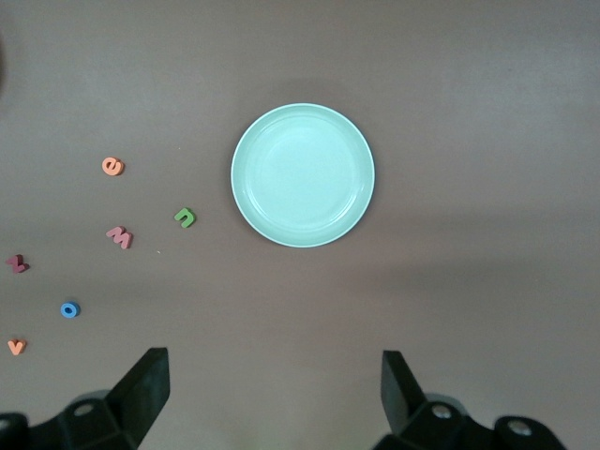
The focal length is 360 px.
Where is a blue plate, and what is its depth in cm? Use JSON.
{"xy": [303, 169], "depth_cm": 52.0}
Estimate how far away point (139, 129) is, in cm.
51.2
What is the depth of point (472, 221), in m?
0.54
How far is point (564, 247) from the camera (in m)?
0.55
